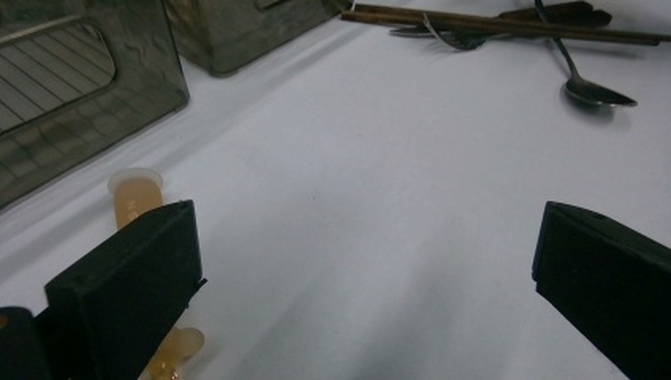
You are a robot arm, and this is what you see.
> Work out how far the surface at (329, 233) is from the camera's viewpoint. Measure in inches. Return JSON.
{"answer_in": 6.0}
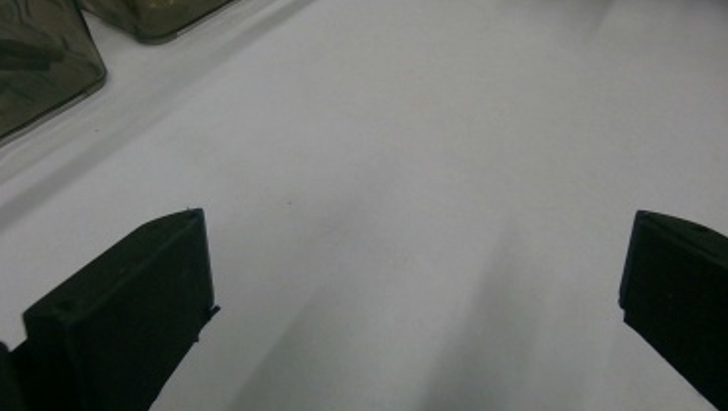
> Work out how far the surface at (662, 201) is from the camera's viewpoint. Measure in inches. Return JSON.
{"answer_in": 6.7}
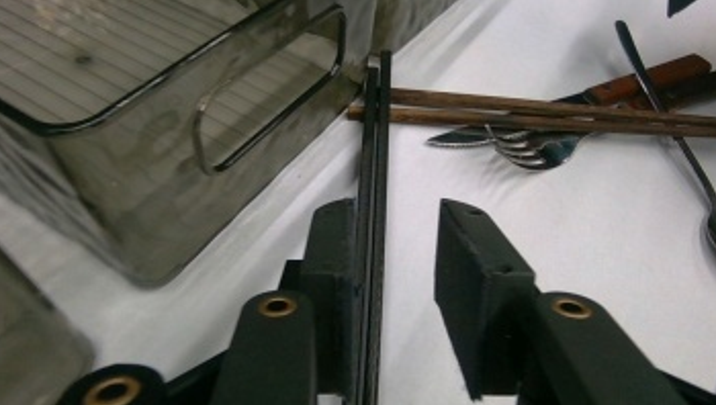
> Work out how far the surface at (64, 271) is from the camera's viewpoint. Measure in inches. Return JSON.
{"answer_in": 6.2}
